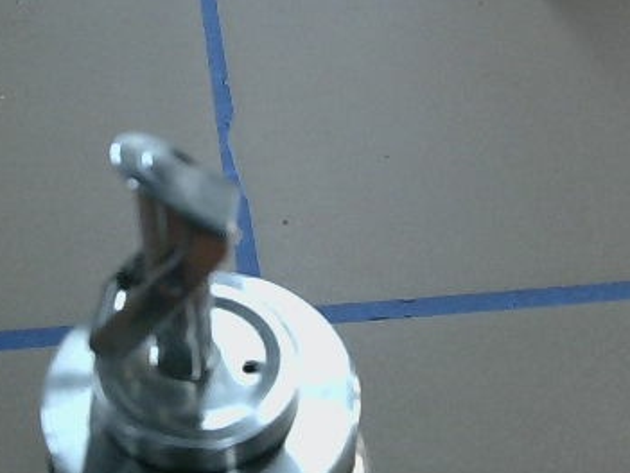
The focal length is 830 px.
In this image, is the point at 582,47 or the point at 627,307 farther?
the point at 582,47

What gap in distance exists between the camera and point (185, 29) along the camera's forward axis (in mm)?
505

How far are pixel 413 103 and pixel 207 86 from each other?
0.378ft

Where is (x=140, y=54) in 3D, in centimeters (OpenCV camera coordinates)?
(-10.2, -10.6, 48.4)

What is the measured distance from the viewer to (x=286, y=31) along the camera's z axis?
0.511 metres

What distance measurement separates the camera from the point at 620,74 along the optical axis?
1.659ft

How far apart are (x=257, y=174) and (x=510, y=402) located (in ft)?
0.548

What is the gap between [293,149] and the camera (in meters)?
0.434

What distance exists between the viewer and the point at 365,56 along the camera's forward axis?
1.636 ft

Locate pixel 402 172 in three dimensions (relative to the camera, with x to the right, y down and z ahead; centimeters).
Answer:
(4.4, -3.2, 42.8)

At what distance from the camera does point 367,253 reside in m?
0.385

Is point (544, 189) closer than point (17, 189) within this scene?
No

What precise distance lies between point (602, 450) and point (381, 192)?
159mm

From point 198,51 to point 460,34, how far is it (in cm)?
16.1

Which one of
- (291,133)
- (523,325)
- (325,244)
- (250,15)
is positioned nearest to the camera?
(523,325)

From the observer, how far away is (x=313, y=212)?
40.2 centimetres

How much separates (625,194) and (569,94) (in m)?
0.084

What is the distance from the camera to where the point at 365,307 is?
363mm

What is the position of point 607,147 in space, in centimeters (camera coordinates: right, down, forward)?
(15.4, -4.6, 45.5)

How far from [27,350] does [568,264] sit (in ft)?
0.798

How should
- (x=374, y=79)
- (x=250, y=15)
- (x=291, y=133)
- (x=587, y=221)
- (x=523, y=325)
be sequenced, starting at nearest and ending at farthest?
(x=523, y=325) → (x=587, y=221) → (x=291, y=133) → (x=374, y=79) → (x=250, y=15)

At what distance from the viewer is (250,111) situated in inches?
17.85
